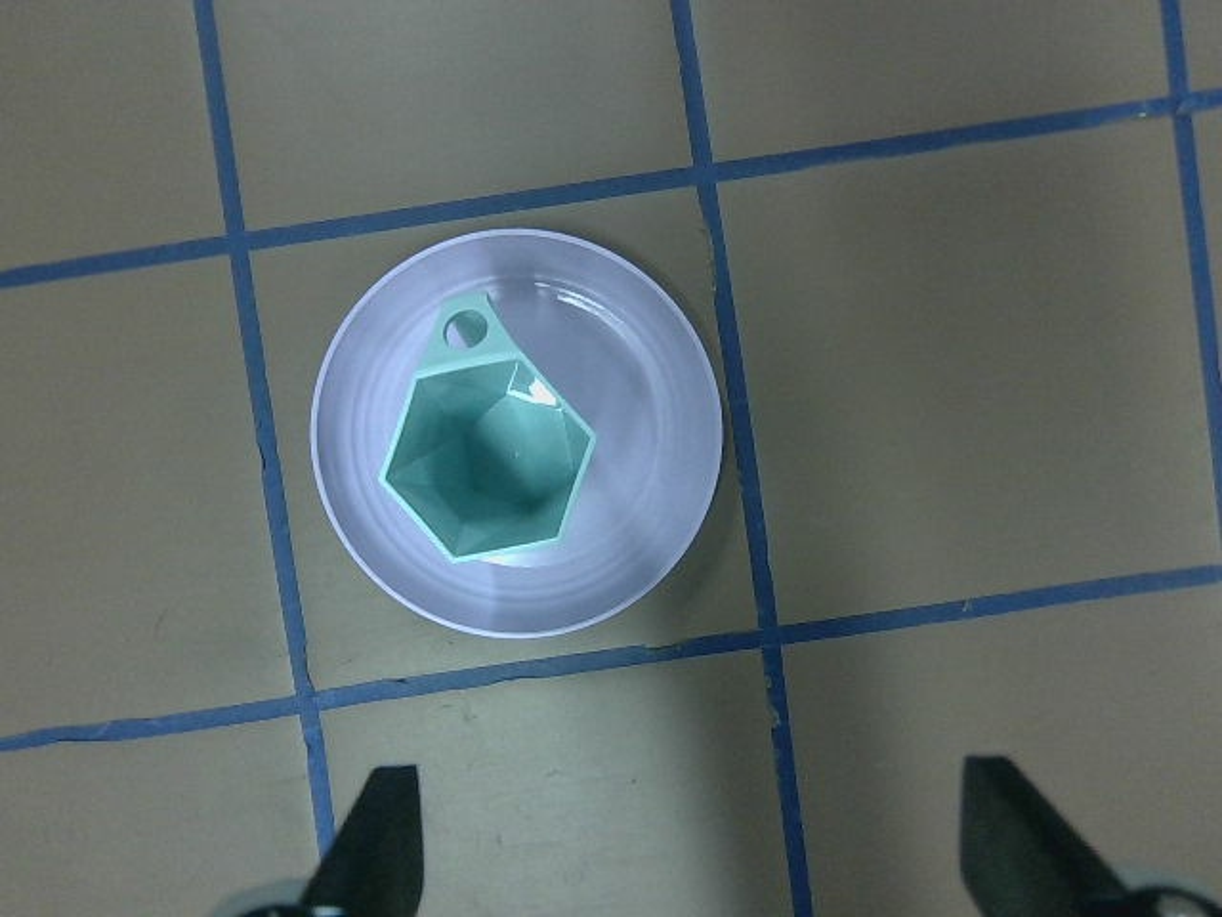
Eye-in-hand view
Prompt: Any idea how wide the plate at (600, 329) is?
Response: 0.200 metres, roughly.

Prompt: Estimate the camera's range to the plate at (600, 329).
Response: I'd estimate 0.447 metres.

